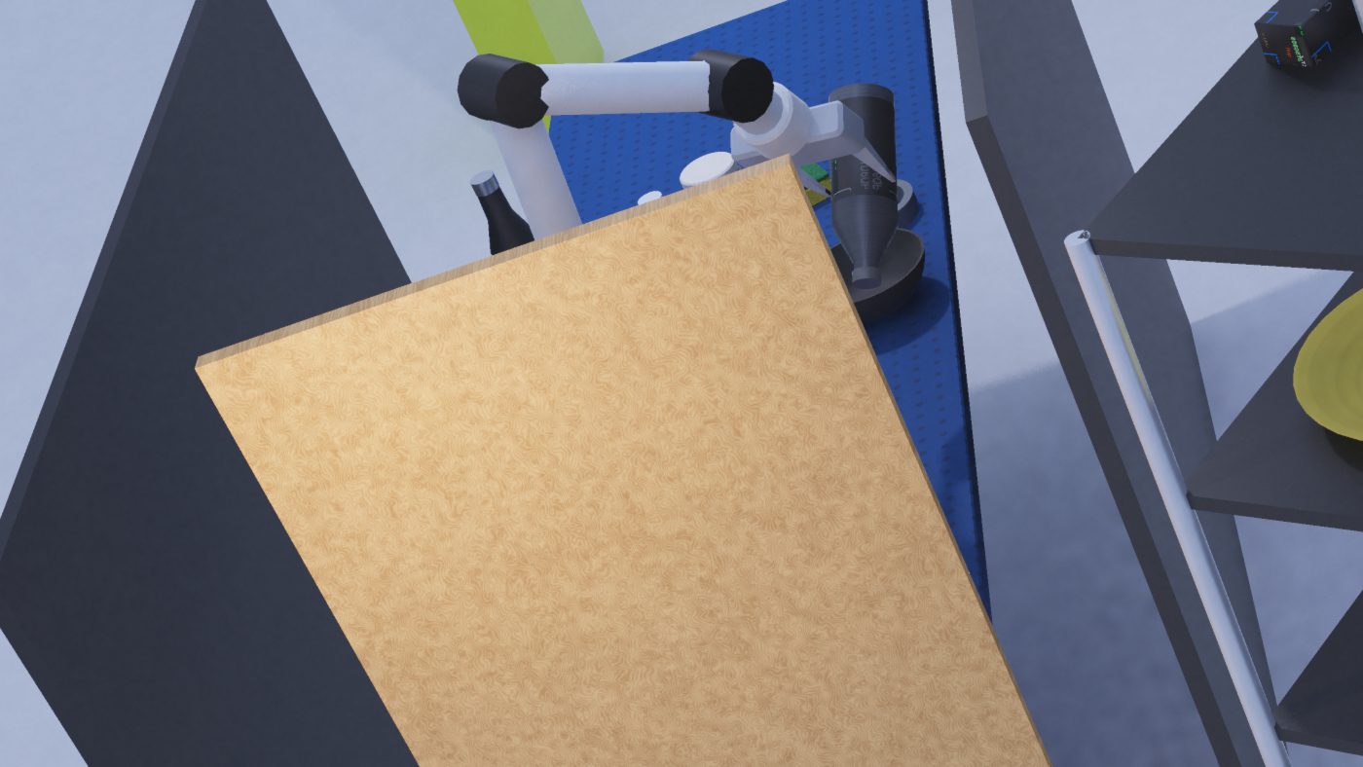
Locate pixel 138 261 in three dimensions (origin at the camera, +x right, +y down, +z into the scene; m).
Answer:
(-0.622, -0.140, 3.531)

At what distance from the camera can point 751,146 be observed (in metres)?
3.040

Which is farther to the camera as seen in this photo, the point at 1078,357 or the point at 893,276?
the point at 893,276

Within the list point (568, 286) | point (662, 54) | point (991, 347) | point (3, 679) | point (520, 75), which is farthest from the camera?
point (3, 679)

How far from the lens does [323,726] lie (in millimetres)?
3625

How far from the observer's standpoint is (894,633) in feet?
9.344

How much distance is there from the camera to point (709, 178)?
11.836ft

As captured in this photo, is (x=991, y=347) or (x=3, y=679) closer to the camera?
(x=991, y=347)

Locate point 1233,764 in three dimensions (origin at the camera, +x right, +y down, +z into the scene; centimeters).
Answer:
(53.9, 37.2, 300.7)

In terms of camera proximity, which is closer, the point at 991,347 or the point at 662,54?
the point at 662,54

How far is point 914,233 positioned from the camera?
11.339 ft

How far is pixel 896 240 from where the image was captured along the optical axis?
11.436 ft

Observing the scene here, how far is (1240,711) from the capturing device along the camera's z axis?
10.522 feet

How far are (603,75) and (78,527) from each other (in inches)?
28.89

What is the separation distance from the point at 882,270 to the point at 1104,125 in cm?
71.0

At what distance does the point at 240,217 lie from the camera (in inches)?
153.75

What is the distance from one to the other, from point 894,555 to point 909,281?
25.65 inches

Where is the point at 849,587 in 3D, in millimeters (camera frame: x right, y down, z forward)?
(154, 187, 2822)

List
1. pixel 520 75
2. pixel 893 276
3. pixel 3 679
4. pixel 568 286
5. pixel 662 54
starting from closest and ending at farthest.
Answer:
pixel 568 286, pixel 520 75, pixel 893 276, pixel 662 54, pixel 3 679

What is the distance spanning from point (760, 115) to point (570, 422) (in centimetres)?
40.8

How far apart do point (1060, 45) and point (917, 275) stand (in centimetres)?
51.3

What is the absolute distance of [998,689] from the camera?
9.447 feet

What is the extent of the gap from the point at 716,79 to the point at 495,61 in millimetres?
211
